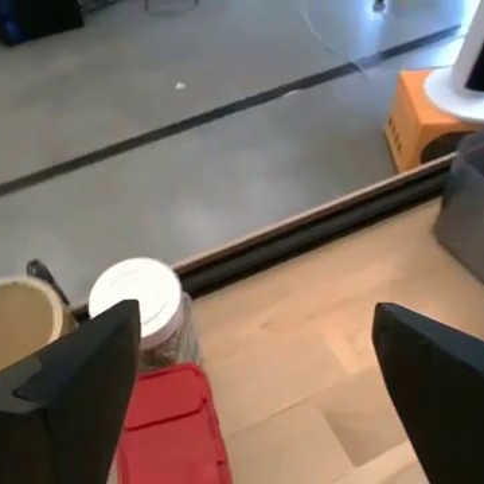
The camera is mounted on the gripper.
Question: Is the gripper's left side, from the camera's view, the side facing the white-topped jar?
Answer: yes

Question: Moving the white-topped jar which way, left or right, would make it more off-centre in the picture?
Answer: left

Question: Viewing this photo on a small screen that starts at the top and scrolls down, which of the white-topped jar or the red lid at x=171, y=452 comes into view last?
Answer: the red lid

